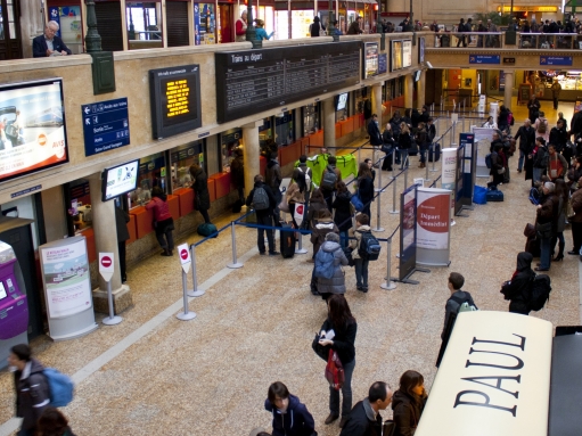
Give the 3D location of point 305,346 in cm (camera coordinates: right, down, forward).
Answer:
(22, 190, 1049)

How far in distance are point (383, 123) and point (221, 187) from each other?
15944 millimetres

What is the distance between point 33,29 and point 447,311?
15.5 m

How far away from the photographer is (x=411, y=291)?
12.6 metres

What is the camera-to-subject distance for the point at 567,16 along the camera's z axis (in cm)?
3998

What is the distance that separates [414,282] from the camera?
13.1 metres

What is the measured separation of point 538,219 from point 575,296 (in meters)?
1.97

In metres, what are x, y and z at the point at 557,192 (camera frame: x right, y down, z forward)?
(5.23, -0.49, 13.84)

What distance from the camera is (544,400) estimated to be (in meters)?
5.19

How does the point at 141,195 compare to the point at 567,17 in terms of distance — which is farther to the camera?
the point at 567,17

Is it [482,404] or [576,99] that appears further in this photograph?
[576,99]

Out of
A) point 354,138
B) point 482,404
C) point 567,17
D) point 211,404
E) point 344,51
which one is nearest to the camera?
point 482,404

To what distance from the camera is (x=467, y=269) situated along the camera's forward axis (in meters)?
13.8

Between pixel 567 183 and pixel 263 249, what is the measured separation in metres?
6.48

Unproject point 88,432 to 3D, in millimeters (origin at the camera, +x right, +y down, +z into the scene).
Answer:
(-2381, 2516, 8436)

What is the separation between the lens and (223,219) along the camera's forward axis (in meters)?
18.1

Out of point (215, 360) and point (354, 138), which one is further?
point (354, 138)

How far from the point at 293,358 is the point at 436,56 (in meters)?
28.4

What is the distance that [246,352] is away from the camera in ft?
34.0

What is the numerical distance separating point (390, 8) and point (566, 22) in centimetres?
1770

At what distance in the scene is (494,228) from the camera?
54.9 ft

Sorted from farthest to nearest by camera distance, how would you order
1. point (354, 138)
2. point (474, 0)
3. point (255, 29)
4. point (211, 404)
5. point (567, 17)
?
point (474, 0) > point (567, 17) > point (354, 138) > point (255, 29) > point (211, 404)

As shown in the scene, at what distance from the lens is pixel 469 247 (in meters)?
15.2
